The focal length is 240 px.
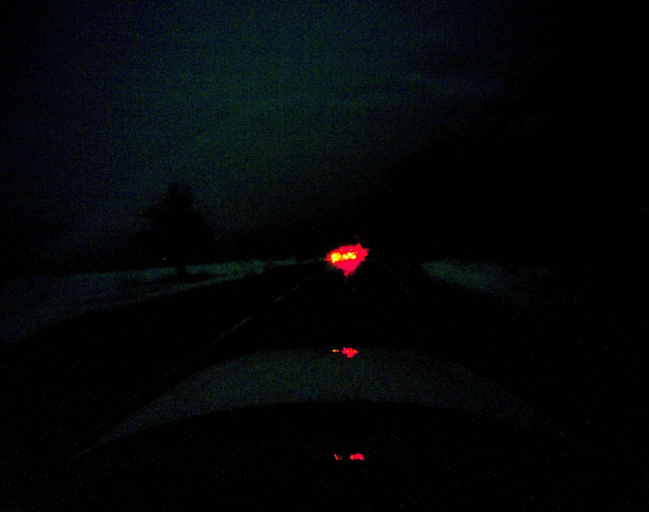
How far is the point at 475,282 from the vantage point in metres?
12.5

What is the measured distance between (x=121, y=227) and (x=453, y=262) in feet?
81.5

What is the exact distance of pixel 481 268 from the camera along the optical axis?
53.5ft

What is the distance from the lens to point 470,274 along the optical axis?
554 inches

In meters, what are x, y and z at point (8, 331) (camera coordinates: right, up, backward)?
(-5.90, -1.40, -4.48)

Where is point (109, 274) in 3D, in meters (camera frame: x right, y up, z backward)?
(-6.98, -0.62, -7.72)

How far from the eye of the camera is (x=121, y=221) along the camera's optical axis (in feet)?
25.8

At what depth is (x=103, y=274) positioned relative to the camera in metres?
7.62

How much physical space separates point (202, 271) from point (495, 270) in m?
21.3

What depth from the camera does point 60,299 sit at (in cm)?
885

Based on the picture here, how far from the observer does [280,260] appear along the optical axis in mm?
34327

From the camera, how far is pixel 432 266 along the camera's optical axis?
24.0m

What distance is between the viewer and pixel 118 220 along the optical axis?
7800 millimetres

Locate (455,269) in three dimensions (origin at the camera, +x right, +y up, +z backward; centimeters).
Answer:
(940, -107, -1808)
